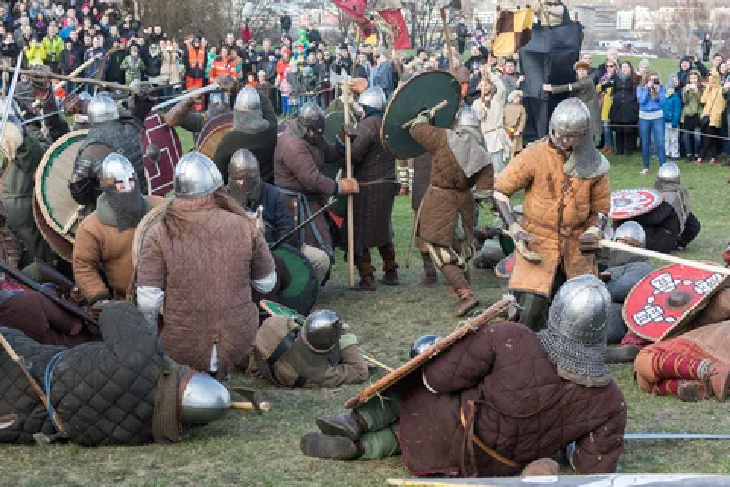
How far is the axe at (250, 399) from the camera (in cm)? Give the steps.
Opposite edges: (231, 401), (270, 406)
Actual size ~ 17.6 cm
Size in pixels = sqrt((270 - 231)**2 + (406 - 401)**2) = 39 px
Focal length ~ 1250 px
Distance = focal length * actual size / size in pixels = 1250 * 17.6 / 39 = 564.1 cm
